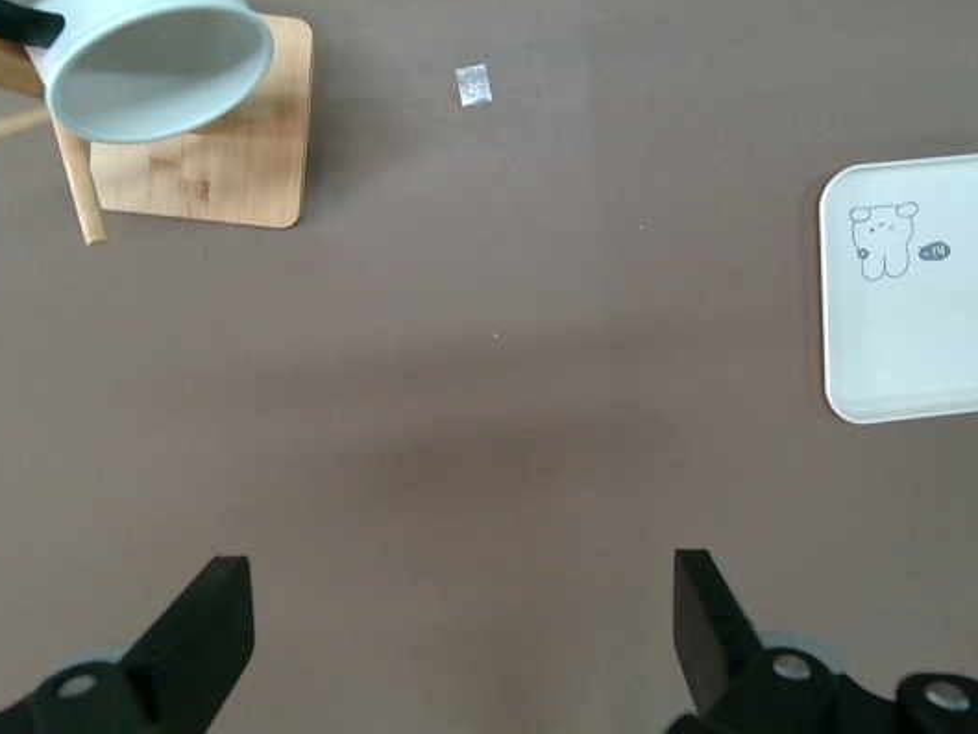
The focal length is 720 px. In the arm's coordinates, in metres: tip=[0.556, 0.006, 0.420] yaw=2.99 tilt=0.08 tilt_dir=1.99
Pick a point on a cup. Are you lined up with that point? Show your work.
Cup: pixel (156, 4)
Going straight down, the gripper lands at: (478, 295)
Gap right in the picture ≈ -0.114 m
Gap up in the picture ≈ 0.158 m
Picture right, in the arm's axes = (cos(yaw), sin(yaw)) = (cos(2.99), sin(2.99)) = (-0.989, 0.151)
Picture up, in the arm's axes = (-sin(yaw), cos(yaw)) = (-0.151, -0.989)
Move = gap right × picture right + gap up × picture up = -0.114 × (-0.989, 0.151) + 0.158 × (-0.151, -0.989) = (0.089, -0.173) m
New position = tip + move = (0.556, 0.006) + (0.089, -0.173) = (0.645, -0.167) m
Length of the move = √(0.089² + (-0.173)²) = 0.195 m
Lined up (within 0.02 m)? 0.195 ≥ 0.02, so no
